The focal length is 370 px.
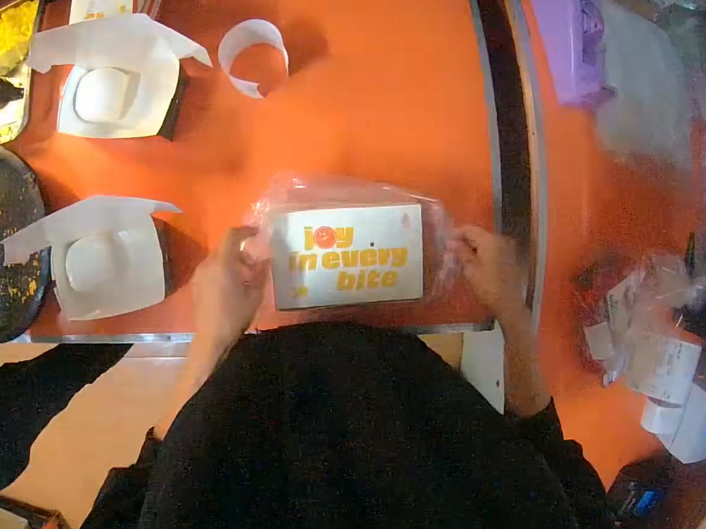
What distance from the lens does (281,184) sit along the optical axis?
0.437 m

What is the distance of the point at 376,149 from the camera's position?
514mm

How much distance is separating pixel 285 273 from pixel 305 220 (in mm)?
63

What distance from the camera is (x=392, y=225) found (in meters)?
0.410

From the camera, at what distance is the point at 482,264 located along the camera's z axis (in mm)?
373

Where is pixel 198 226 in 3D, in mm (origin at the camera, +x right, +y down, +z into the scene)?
(-217, -59, 499)

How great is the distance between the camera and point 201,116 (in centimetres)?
48.5

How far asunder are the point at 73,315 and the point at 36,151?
29.7cm

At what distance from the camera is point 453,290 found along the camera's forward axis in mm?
441

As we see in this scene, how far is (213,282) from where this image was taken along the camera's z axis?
0.335 meters

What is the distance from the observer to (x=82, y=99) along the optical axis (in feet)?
1.360

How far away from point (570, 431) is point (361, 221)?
337mm

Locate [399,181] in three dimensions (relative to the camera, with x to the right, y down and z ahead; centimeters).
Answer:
(6.8, -11.8, 51.6)

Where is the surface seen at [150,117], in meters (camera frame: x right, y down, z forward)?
(-0.290, -0.235, 0.472)

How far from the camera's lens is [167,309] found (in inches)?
19.96
